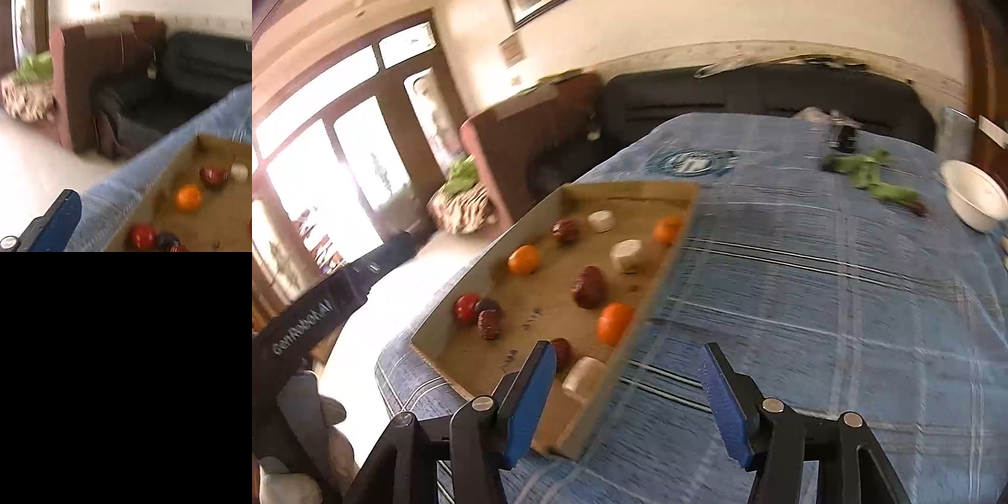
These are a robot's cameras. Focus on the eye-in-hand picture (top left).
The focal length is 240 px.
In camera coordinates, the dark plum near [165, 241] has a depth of 230 millimetres.
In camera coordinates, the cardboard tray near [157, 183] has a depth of 296 millimetres.
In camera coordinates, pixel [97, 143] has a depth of 1733 millimetres.
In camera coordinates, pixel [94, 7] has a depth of 2490 millimetres.
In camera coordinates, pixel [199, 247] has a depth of 233 millimetres.
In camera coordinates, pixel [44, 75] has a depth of 2218 millimetres.
